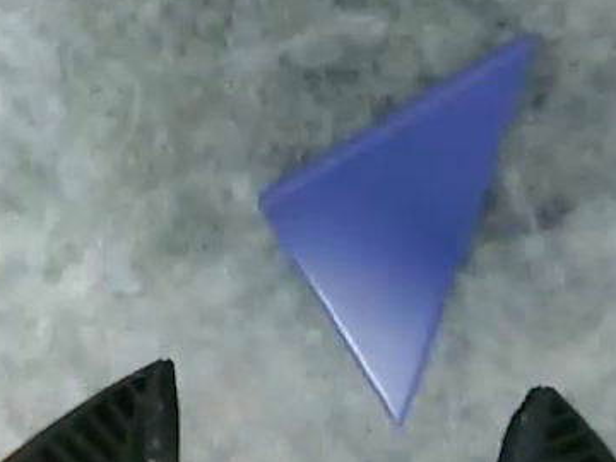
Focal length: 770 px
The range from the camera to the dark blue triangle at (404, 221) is 13 cm.
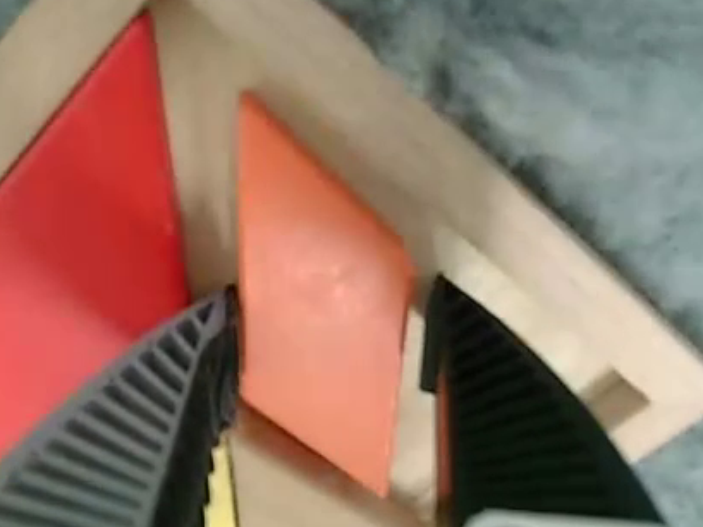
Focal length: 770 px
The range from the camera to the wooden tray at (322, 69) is 9 cm.
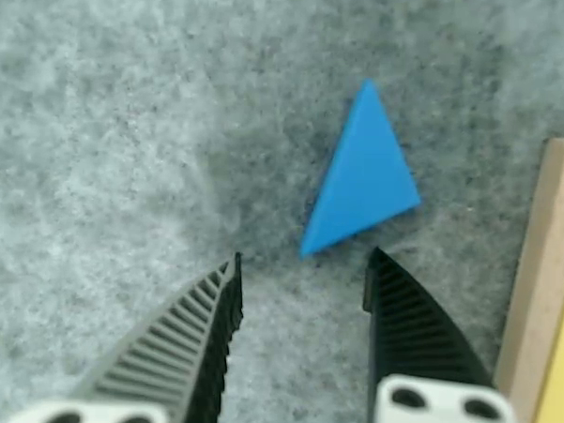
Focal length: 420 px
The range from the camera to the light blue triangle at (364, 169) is 11 cm.
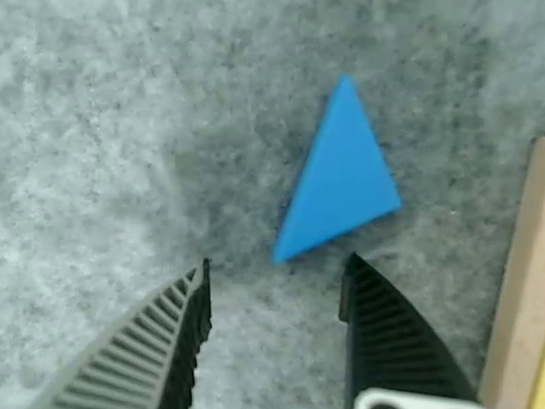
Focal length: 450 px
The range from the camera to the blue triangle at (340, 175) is 11 cm.
